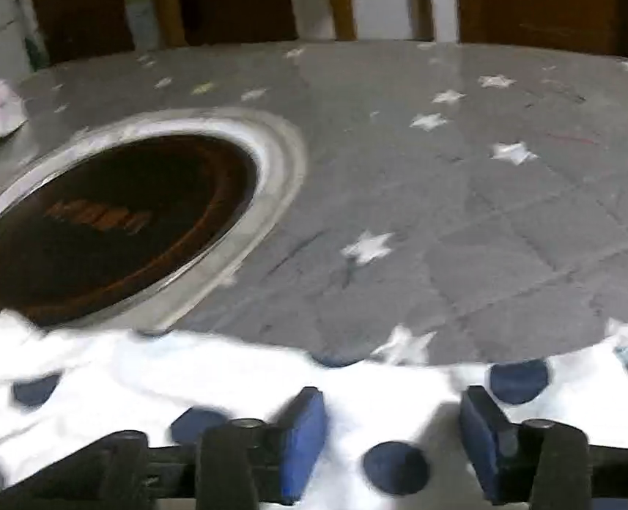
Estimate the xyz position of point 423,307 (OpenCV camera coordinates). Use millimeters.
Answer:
(46, 22, 228)

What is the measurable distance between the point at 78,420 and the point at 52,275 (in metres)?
0.203

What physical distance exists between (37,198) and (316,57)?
1.011 feet

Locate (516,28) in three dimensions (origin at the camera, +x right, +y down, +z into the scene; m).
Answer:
(0.859, -1.010, 2.130)

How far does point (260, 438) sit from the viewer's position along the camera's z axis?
10.0 cm

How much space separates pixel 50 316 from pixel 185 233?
0.313 ft

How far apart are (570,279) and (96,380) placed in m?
0.195

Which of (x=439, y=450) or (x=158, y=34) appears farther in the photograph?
(x=158, y=34)

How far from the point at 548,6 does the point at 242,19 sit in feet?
4.939

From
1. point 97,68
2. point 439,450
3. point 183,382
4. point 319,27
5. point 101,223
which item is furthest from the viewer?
point 319,27

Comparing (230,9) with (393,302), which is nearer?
(393,302)

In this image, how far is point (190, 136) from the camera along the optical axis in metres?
0.440

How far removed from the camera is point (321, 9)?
2366mm

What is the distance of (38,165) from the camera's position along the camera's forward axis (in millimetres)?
473

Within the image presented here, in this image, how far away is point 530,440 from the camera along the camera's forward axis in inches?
3.67

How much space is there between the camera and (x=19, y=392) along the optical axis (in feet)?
0.493

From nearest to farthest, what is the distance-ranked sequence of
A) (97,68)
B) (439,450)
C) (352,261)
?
1. (439,450)
2. (352,261)
3. (97,68)

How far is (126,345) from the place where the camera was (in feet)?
0.553

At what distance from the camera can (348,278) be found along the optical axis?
0.254 meters

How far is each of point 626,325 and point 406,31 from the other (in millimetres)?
2291

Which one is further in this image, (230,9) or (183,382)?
(230,9)

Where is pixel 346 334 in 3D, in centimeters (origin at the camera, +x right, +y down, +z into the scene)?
(1.3, 3.3, 22.5)

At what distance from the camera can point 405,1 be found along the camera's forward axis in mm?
2142
